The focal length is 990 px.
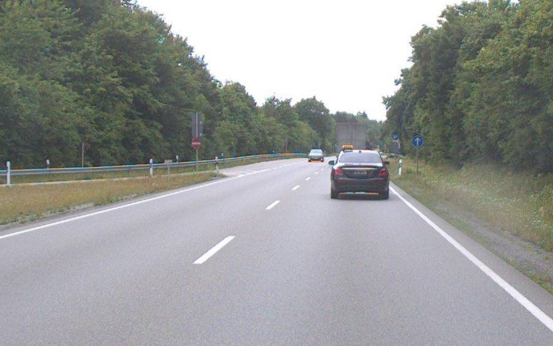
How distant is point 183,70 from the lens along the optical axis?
79.3m

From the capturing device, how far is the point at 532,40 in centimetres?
3177

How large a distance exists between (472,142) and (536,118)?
19690mm

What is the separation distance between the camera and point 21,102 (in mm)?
58995

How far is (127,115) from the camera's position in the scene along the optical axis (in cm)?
7438

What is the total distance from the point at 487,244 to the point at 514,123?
1788 centimetres

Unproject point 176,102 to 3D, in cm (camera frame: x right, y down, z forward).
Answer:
(-771, -523, 7831)

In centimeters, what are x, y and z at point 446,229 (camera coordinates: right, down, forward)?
(335, 105, 1932)

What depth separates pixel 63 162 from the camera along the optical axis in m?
66.2

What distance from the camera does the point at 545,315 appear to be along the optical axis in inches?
363

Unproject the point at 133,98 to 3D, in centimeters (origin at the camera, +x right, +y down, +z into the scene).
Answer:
(-1021, -513, 7245)

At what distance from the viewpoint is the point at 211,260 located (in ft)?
45.6

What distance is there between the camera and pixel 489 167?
47.1m

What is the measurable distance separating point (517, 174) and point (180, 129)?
45085 millimetres

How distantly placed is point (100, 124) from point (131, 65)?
662 centimetres

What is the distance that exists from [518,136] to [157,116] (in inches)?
1824

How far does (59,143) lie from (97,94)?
19.4 ft

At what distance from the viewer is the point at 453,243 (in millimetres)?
16381
